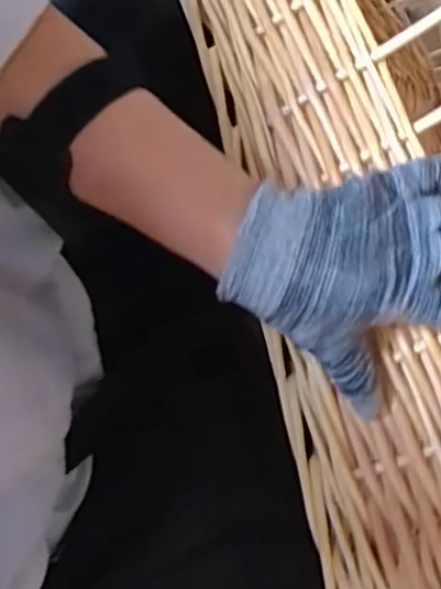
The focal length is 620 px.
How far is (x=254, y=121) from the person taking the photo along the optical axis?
381 millimetres

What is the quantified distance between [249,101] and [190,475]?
0.233 m

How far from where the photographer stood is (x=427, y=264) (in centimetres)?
27.9

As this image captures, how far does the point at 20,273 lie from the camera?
14.40 inches

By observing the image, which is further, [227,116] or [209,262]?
[227,116]

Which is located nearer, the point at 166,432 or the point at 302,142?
the point at 302,142

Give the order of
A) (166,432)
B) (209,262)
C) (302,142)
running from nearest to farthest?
(209,262) < (302,142) < (166,432)

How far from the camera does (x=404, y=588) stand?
31.2cm

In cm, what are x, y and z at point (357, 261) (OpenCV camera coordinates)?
(6.3, -1.5, 27.7)

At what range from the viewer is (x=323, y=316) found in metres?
0.289

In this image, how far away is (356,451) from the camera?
338 mm

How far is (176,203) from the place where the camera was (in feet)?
1.031

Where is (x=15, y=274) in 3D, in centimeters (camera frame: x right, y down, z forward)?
(-10.5, -1.1, 36.2)

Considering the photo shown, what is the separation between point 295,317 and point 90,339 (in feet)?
0.613

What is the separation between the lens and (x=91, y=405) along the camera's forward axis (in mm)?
431

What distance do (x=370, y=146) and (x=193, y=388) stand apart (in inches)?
7.66

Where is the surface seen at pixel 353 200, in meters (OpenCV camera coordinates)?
(0.064, -0.045, 0.289)

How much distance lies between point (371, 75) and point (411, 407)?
0.609 ft

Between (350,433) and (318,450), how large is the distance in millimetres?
21

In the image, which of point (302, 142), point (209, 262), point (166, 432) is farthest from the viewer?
point (166, 432)

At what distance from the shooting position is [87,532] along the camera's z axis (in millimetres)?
405

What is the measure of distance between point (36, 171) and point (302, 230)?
15.5 cm

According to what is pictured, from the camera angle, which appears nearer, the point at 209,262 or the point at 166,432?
the point at 209,262
